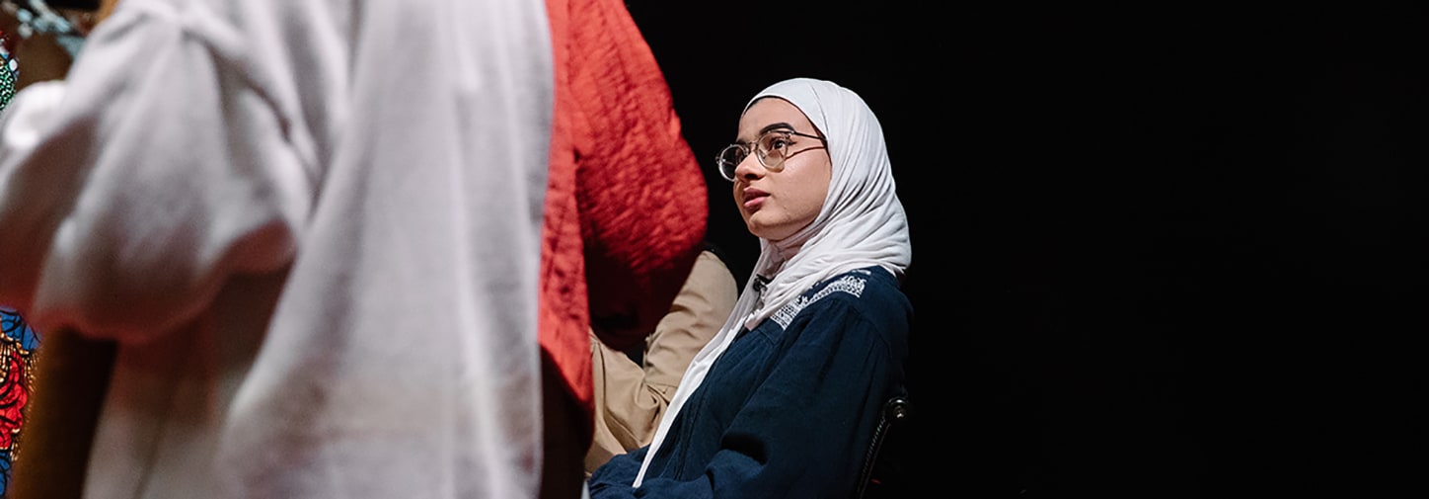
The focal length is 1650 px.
Give me the longest visible dimension of the round eyeglasses seen at [763, 152]. Report lengths in cm. Digits only.
Answer: 15
Give me the longest visible dimension of the eyeglass frame seen at [758, 153]. Report lengths in cm. Digits only.
Answer: 16
In this picture, how far from the camera is the white hijab seen at [828, 237] (cm)? Digits only.
Answer: 213
If you measured straight from the round eyeglasses seen at [763, 152] to the white hijab seen at [828, 237] with a ruler, what would you get (cm)? Digits only.
Answer: 15
